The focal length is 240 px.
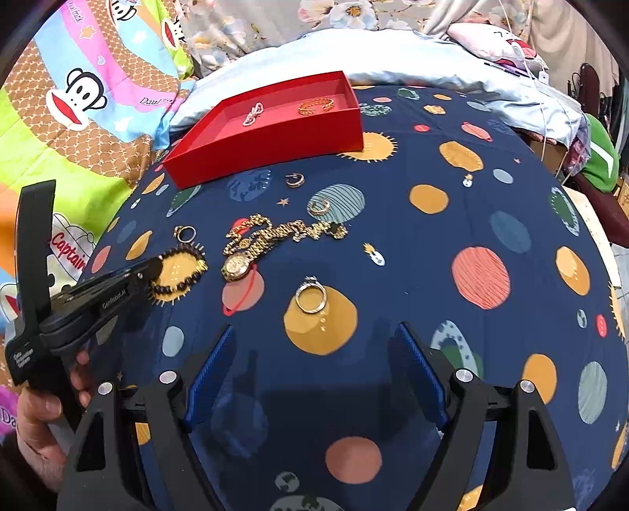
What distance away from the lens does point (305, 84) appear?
0.353 m

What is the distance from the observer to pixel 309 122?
0.686 feet

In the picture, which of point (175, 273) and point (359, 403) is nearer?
point (359, 403)

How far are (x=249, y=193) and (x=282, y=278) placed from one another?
0.111m

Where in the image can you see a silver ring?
(311, 296)

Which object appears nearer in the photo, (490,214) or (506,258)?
(506,258)

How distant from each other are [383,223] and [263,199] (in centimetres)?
11.6

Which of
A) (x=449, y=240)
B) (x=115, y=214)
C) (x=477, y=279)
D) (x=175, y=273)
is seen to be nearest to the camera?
(x=477, y=279)

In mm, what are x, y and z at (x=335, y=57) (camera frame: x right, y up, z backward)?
(54, 566, -486)

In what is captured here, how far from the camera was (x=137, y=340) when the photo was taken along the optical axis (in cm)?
16.6

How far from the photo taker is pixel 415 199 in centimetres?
18.8

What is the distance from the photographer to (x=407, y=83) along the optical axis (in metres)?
0.364

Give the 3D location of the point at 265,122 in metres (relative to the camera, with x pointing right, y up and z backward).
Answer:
(-0.082, 0.233, -0.346)

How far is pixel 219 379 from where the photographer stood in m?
0.086

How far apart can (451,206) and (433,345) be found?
11.7 centimetres

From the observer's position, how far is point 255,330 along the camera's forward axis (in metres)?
0.154

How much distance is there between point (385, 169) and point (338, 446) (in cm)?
22.7

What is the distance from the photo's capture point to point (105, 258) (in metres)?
0.248
